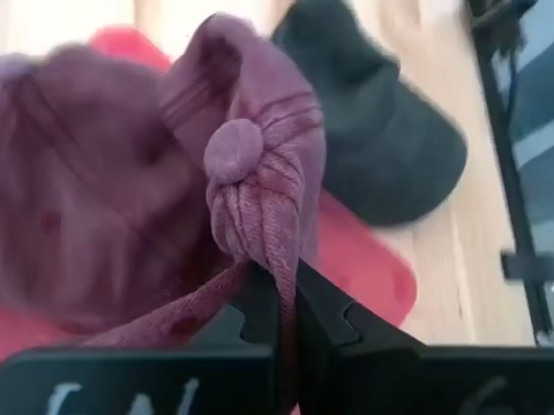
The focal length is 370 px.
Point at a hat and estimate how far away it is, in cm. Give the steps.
Position in the image: (396, 159)
Opposite edges: (276, 29), (434, 208)
Apparent size = sqrt((434 - 276)**2 + (208 - 29)**2) = 239 px
Real size ~ 20.7 cm
Depth = focal length * real size / apparent size = 370 * 20.7 / 239 = 32.0 cm
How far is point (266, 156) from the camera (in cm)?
10.2
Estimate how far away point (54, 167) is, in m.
0.178
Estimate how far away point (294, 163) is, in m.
0.103
